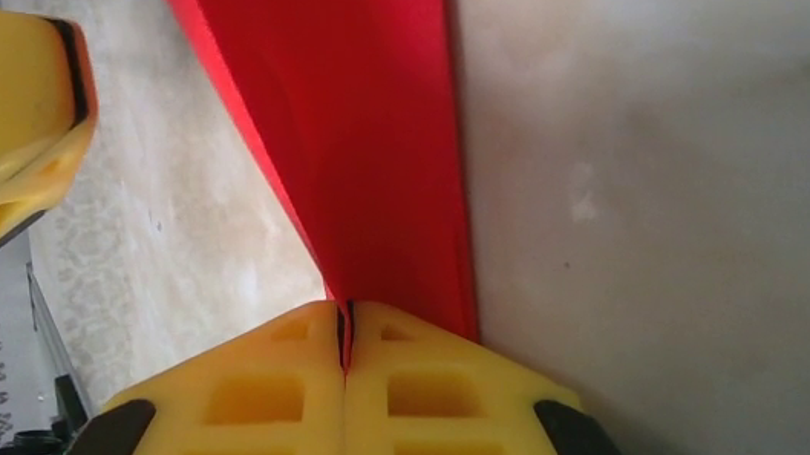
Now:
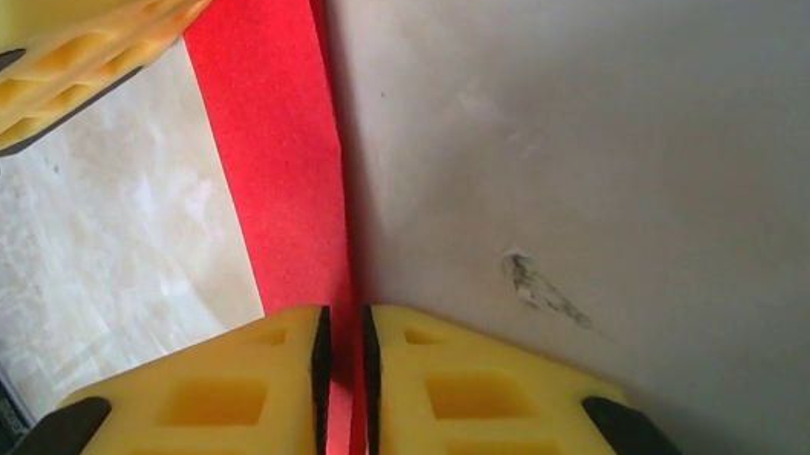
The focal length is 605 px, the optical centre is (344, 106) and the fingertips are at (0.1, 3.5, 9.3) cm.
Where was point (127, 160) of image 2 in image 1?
[234, 241]
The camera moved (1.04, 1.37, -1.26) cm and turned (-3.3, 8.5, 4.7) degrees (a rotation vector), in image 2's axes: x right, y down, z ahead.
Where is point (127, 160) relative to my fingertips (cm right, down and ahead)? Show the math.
In image 1: (234, 241)
Lens distortion: small
With the camera's turn undone = (234, 241) rotated by (3.3, -8.5, -4.7) degrees = (150, 222)
Shift in y = 222 - 160 = 62 px
Pixels from centre = 222 - 106 = 116 px
Depth = (focal length * move down - pixels from centre * move ahead) / shift = (605 * 1.37 - 116 * (-1.26)) / 62 = (828.85 - (-146.16)) / 62 = 975.01 / 62 = 15.7 cm
Right of the camera = (x - centre x) * depth / focal length = (127 - 344) * 15.7 / 605 = -5.6 cm
Down from the camera = (y - centre y) * depth / focal length = (160 - 106) * 15.7 / 605 = 1.4 cm
From the fingertips = (right, down, depth) - fingertips = (-5.6, 1.4, 15.7) - (0.1, 3.5, 9.3) = (-5.7, -2.1, 6.4) cm
Is that point where the fingertips would close? no
